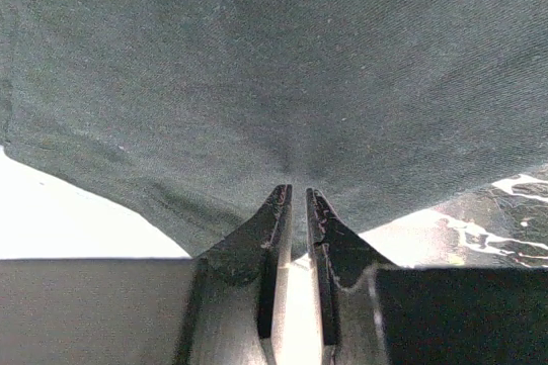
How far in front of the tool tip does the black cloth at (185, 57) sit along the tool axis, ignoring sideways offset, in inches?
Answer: The approach depth from the fingertips to the black cloth at (185, 57) is about 0.5in.
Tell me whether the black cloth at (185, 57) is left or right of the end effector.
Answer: With respect to the fingers, the black cloth at (185, 57) is located on the left.
